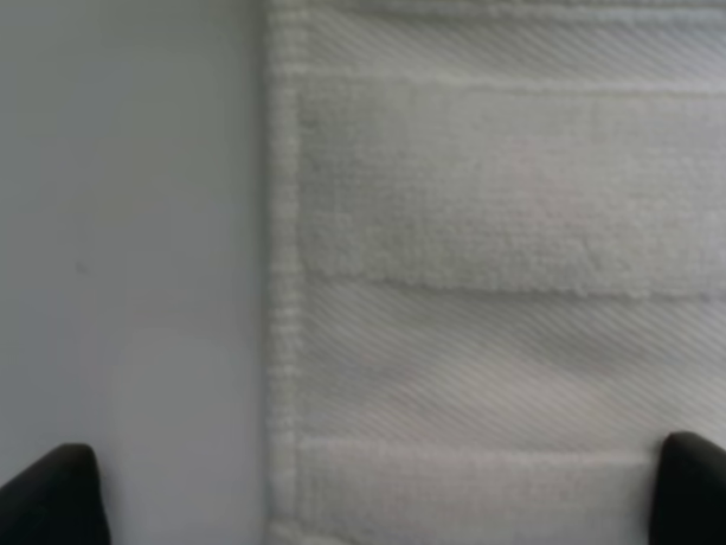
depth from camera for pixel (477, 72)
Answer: 4.0 in
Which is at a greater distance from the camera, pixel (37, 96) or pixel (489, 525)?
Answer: pixel (489, 525)
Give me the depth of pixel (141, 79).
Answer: 4.1 in
